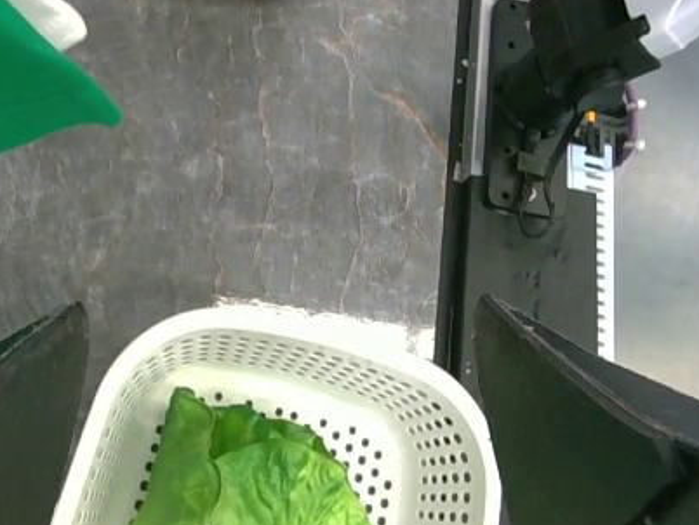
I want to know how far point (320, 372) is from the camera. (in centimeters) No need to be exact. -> Approx. 45 cm
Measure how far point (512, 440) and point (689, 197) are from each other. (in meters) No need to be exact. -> Approx. 0.56 m
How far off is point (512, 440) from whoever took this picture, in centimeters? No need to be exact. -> Approx. 13 cm
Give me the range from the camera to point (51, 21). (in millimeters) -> Approx. 239 mm
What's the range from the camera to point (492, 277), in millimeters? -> Approx. 543 mm
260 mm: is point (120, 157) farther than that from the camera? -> Yes
